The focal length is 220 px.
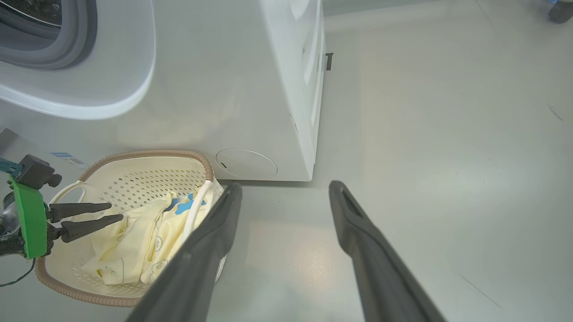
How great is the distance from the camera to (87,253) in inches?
14.85

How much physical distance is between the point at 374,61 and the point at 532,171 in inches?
16.00

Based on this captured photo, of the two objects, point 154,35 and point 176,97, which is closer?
point 154,35

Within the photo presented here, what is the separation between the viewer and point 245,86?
23.4 centimetres

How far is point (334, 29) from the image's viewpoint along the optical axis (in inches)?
28.39

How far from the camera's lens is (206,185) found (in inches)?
11.67

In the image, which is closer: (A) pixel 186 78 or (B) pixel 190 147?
(A) pixel 186 78

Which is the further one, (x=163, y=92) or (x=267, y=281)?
(x=267, y=281)

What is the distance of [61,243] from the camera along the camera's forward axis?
1.137 ft

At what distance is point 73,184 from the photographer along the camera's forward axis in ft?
1.240

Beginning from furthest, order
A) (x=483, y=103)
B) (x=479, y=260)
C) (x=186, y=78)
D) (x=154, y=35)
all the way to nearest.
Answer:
(x=483, y=103) > (x=479, y=260) > (x=186, y=78) > (x=154, y=35)

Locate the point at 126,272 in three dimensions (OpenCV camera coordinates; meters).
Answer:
(-0.248, 0.178, 0.339)

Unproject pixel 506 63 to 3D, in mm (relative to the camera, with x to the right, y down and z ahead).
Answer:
(505, -218, 481)

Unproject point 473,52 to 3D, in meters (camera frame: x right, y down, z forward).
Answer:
(0.460, -0.258, 0.521)

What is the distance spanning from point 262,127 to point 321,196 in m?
0.191

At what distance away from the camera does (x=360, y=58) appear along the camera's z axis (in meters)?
0.605

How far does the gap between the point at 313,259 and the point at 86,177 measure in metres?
0.427

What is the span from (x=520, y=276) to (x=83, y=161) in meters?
0.801

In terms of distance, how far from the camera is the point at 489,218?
32.6cm

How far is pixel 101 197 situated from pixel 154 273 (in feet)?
0.675

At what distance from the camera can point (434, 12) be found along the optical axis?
646mm

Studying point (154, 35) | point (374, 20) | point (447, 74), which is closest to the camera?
point (154, 35)

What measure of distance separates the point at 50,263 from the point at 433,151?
662 mm
